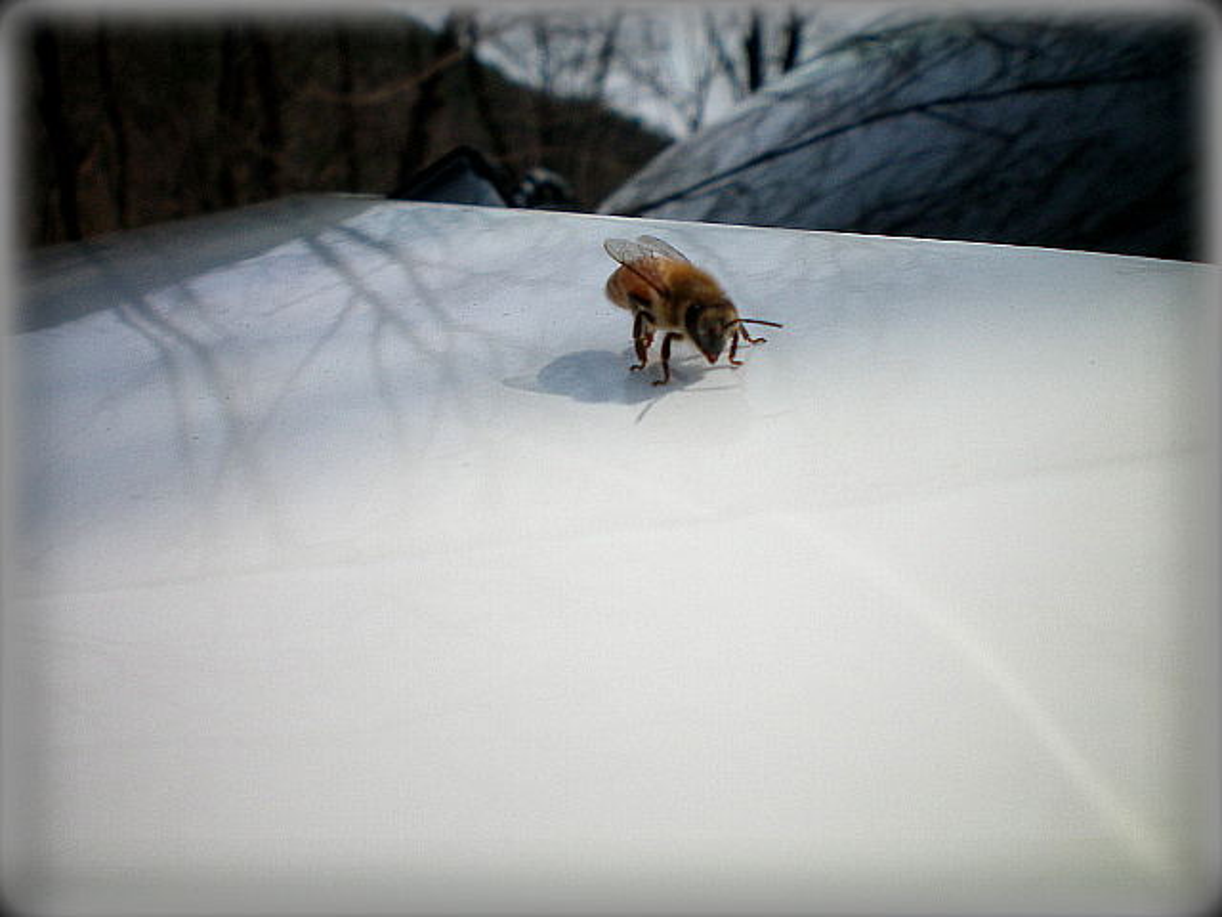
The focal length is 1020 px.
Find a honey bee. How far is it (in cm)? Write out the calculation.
Location: (673, 302)
Endpoints: (604, 247), (741, 363)
Span in the image = sqrt((741 - 604)^2 + (363 - 247)^2) = 180 px
True span ≈ 1.3 cm
Distance = focal length * true span / span in the image = 1020 * 1.3 / 180 = 7.4 cm
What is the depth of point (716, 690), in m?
0.04
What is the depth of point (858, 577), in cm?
4.4
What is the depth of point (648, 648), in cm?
4.2
